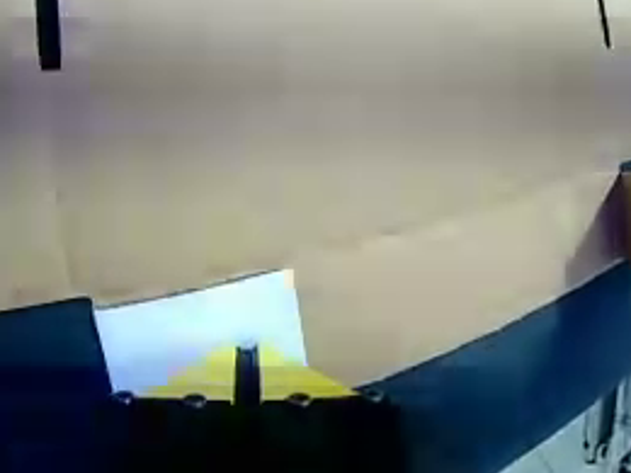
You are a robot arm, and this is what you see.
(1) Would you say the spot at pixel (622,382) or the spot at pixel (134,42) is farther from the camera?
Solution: the spot at pixel (622,382)
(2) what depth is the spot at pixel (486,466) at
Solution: 159 millimetres
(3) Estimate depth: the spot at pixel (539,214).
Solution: 153 millimetres
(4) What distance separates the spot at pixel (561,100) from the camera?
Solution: 155 millimetres
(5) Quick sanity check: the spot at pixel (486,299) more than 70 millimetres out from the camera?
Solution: yes
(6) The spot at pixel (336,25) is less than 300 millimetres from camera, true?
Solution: yes
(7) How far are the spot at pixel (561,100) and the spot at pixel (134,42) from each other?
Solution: 135 millimetres
